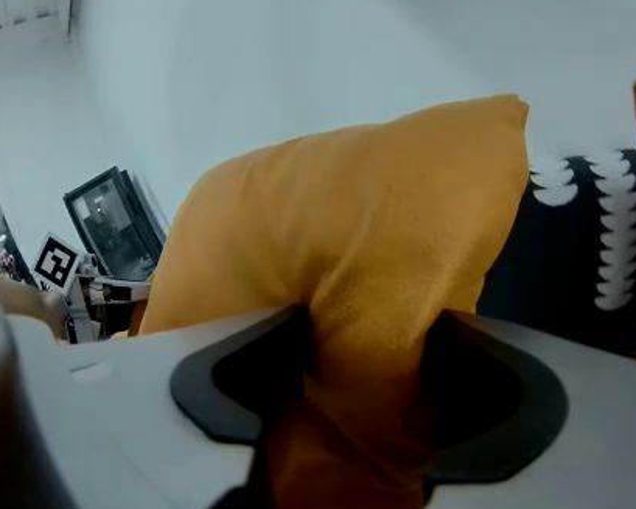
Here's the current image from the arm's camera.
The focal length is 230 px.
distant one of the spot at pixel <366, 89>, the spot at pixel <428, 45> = spot at pixel <366, 89>
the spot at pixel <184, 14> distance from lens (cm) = 34.9
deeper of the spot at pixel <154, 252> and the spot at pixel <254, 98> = spot at pixel <154, 252>
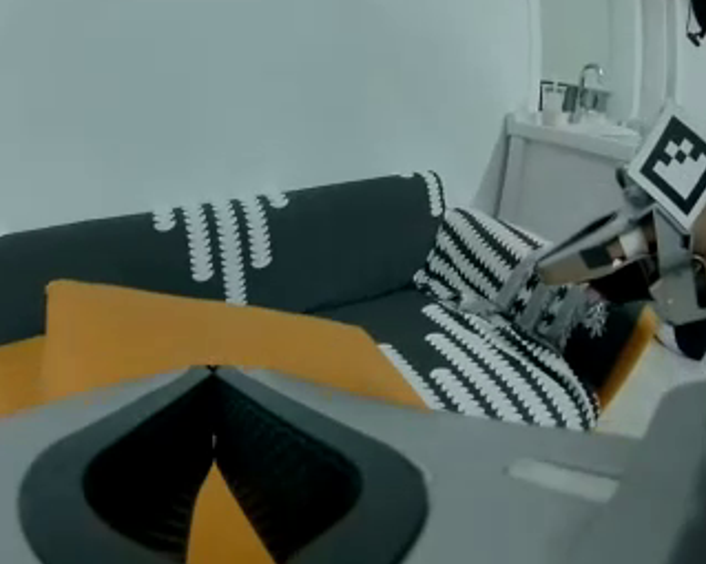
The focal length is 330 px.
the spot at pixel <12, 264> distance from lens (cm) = 44.1
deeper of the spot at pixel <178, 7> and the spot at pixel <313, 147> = spot at pixel <313, 147>
